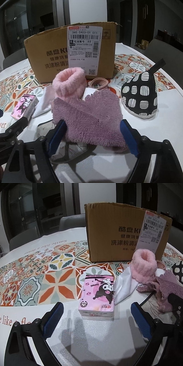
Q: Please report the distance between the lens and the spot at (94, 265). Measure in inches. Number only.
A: 8.8
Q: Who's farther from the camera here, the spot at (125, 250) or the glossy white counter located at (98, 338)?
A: spot at (125, 250)
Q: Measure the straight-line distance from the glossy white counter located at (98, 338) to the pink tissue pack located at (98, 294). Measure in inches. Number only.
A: 2.7
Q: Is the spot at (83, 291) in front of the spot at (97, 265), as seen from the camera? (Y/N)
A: Y
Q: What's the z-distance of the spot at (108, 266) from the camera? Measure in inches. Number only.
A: 8.5
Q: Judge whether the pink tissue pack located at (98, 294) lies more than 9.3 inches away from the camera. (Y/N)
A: N
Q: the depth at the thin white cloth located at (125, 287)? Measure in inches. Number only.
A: 5.7
